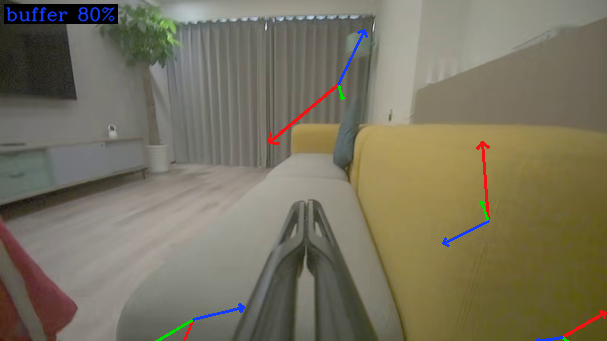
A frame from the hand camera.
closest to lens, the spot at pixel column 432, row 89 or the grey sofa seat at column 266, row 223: grey sofa seat at column 266, row 223
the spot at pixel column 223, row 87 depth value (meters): 3.5
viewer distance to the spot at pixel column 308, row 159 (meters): 2.1
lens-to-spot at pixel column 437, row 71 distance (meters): 1.4
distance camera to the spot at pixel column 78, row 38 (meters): 2.2
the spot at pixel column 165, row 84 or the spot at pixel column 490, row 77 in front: spot at pixel column 490, row 77
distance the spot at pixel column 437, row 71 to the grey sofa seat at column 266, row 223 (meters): 1.4
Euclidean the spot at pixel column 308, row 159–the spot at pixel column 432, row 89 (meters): 1.1
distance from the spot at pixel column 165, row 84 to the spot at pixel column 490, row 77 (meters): 4.0
